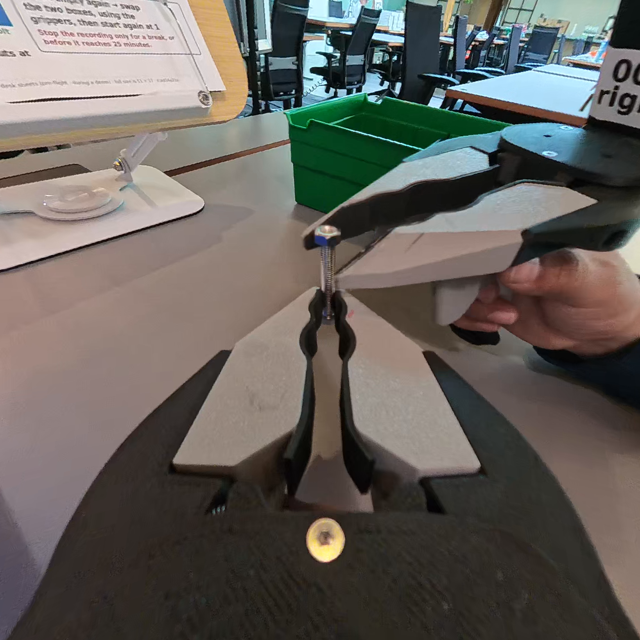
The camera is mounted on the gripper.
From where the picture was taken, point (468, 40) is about 4.75 metres away.
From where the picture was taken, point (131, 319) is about 0.25 metres away.
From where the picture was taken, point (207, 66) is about 0.30 metres away.
